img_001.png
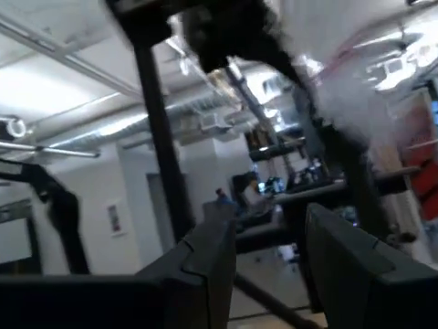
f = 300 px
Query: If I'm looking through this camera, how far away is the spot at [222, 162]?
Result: ~5.13 m
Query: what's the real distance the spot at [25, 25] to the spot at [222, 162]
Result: ~3.18 m
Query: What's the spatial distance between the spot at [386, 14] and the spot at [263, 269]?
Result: ~3.71 m
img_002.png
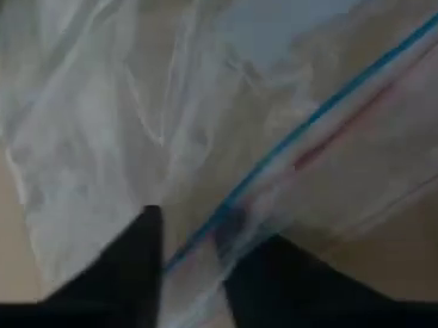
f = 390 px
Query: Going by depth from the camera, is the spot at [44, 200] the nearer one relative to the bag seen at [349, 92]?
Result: No
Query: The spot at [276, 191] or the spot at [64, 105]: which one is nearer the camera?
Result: The spot at [276, 191]
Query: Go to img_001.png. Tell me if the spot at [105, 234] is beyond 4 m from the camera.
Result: Yes
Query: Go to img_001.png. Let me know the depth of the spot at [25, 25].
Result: ~2.84 m
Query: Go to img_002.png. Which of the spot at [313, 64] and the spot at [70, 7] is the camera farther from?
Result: The spot at [70, 7]
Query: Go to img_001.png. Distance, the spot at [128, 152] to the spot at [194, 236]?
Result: ~5.68 m
